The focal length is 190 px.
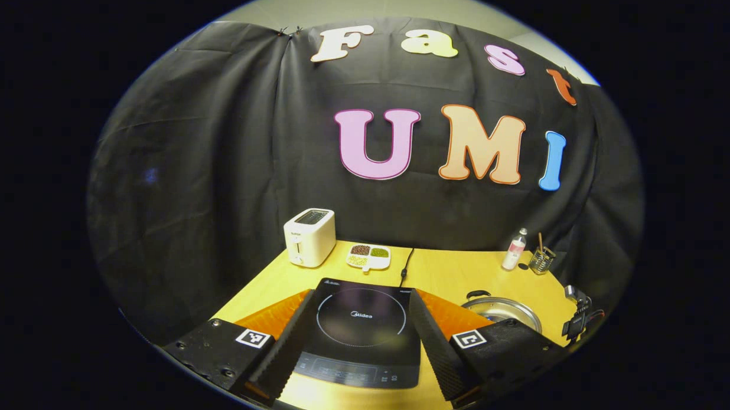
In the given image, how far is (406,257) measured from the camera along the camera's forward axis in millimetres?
649

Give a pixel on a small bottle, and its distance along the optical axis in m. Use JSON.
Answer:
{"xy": [514, 250], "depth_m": 0.495}

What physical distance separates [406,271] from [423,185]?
0.339 metres

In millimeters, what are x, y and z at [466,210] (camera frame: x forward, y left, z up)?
(639, -382, -22)

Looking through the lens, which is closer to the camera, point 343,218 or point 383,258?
point 383,258

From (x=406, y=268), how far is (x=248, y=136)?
822 millimetres

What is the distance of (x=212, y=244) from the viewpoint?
50.1 centimetres

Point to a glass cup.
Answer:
(539, 259)

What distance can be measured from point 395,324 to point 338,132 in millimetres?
693

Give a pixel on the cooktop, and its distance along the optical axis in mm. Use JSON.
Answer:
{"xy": [361, 324], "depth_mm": 307}

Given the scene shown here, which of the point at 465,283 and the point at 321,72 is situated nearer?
the point at 465,283

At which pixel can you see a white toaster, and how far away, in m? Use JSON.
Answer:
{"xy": [309, 236], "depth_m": 0.538}

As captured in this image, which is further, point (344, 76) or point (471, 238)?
point (471, 238)

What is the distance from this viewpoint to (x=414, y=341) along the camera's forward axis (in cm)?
26.0

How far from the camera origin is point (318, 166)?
2.299ft

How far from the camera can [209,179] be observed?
0.478m

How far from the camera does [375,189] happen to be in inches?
26.99

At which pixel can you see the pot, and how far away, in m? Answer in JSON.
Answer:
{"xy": [501, 308], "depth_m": 0.310}

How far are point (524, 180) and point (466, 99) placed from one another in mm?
406

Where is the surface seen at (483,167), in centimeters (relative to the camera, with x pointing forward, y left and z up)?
(56.1, -41.7, 15.6)

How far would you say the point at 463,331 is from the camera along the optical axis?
69 mm

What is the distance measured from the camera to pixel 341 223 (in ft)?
2.479
